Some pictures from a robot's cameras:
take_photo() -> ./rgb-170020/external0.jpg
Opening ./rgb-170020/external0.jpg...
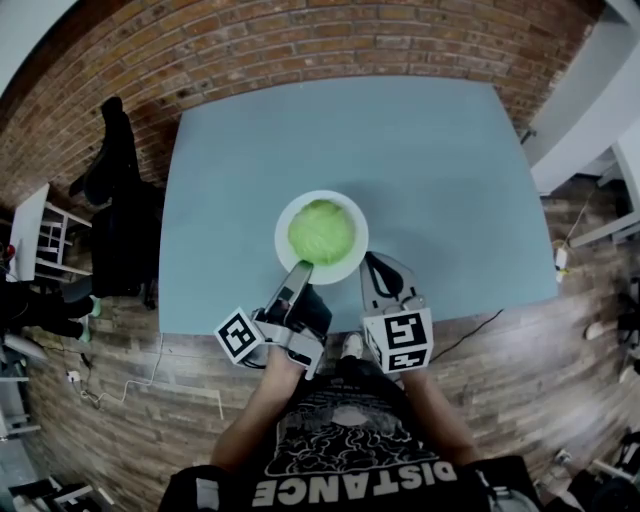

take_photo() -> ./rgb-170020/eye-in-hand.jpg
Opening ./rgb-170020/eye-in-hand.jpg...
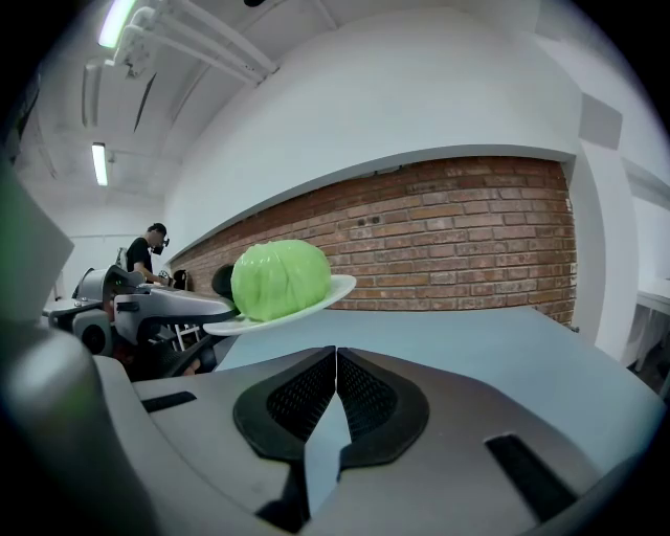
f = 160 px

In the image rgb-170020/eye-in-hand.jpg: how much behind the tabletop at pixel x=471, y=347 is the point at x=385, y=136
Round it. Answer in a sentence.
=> The point at x=385, y=136 is 20 cm farther back.
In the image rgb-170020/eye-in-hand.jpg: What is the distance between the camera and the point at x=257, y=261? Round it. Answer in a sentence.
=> The point at x=257, y=261 sits about 11 cm away.
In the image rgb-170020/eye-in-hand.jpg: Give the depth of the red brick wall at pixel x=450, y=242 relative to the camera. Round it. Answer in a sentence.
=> That's 57 cm.
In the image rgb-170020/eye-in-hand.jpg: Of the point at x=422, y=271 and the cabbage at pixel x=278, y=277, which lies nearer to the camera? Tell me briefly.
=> Should be the cabbage at pixel x=278, y=277.
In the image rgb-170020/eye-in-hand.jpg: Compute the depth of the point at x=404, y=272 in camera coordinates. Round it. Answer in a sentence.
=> It's 67 cm away.
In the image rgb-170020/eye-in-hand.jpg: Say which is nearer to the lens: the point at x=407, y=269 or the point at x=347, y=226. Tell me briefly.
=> Should be the point at x=407, y=269.
